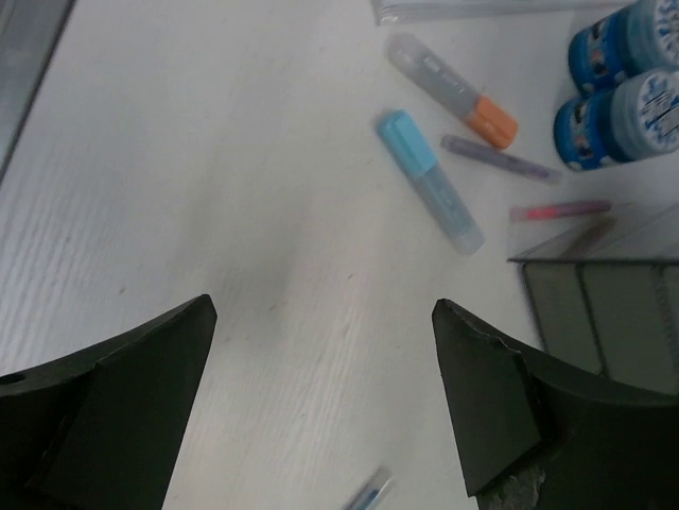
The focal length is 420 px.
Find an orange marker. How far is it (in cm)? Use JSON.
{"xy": [414, 58], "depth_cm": 29.5}
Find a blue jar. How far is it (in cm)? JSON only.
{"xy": [626, 124], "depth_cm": 30.4}
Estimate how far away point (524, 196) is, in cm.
34.7
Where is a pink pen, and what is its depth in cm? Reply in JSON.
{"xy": [555, 211], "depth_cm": 35.9}
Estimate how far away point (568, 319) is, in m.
0.328
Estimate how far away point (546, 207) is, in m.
0.356
